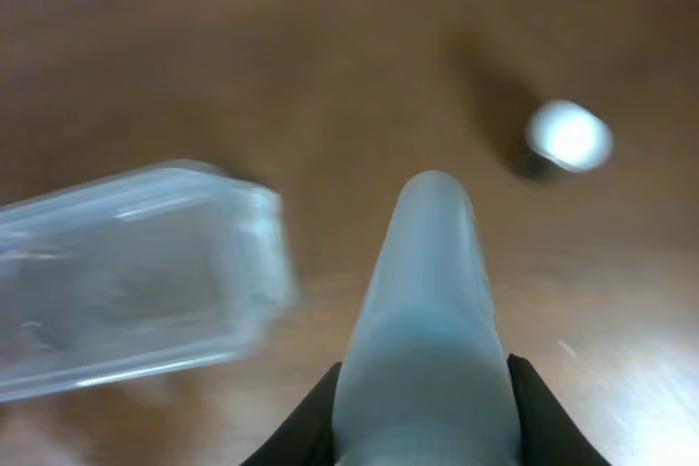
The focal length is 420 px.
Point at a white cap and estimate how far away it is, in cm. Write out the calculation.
Position in the image: (570, 136)
Edges: (533, 115), (607, 157)
Size in pixels = sqrt((607 - 533)^2 + (157 - 115)^2) = 85 px
Physical size ≈ 6.7 cm
Distance = focal length * physical size / size in pixels = 420 * 6.7 / 85 = 33.1 cm
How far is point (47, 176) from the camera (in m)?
0.400
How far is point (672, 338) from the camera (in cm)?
33.2
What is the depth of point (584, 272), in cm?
33.7
